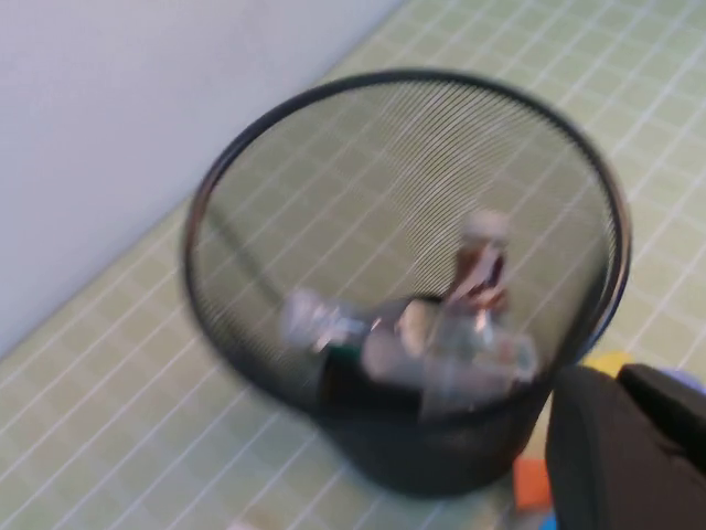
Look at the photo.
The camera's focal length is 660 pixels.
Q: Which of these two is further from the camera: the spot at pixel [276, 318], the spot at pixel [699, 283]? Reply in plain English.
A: That's the spot at pixel [699, 283].
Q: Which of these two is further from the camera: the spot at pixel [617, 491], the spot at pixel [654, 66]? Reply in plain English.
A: That's the spot at pixel [654, 66].
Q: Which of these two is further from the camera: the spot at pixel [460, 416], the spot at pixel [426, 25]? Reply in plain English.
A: That's the spot at pixel [426, 25].
